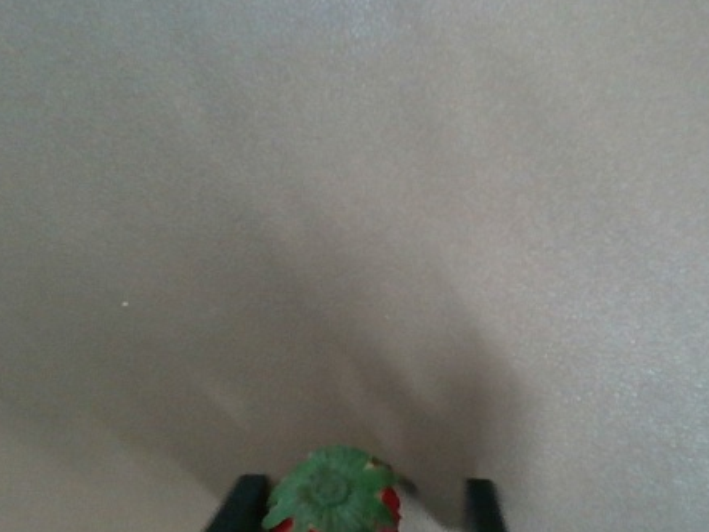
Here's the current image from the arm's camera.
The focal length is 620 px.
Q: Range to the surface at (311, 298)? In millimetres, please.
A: 154 millimetres
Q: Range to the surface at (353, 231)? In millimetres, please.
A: 150 millimetres
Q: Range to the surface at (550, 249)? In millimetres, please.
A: 144 millimetres
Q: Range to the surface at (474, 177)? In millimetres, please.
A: 144 millimetres
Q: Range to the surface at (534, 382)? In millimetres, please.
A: 148 millimetres
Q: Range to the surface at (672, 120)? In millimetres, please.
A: 136 millimetres
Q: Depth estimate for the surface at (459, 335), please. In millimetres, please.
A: 149 millimetres
